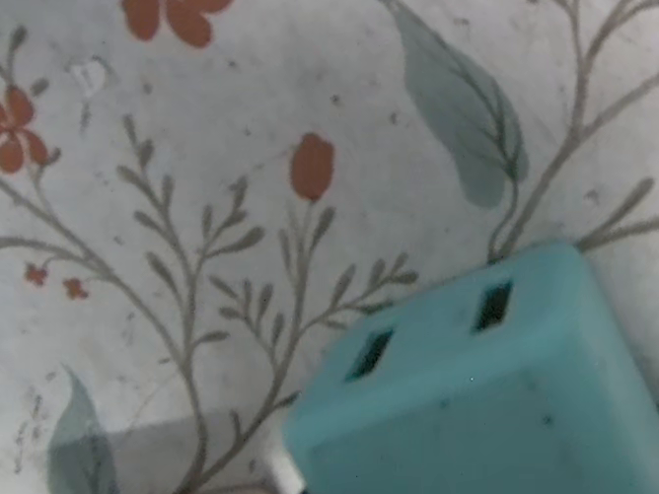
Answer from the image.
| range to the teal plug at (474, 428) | 7.7cm |
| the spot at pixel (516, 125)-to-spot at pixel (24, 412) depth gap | 5.5cm |
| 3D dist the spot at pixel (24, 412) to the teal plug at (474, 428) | 9.2cm |
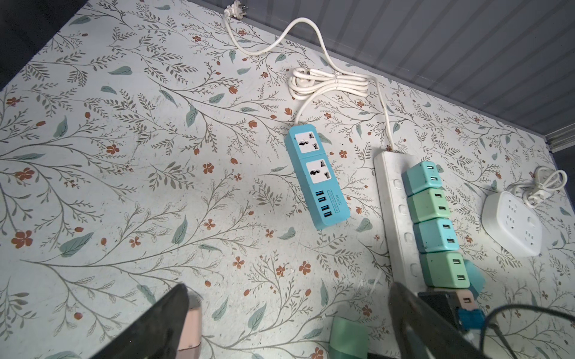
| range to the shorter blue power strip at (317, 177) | 31.0cm |
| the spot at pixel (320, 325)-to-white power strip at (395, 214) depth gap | 5.4cm |
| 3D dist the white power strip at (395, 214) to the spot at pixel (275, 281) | 20.9cm |
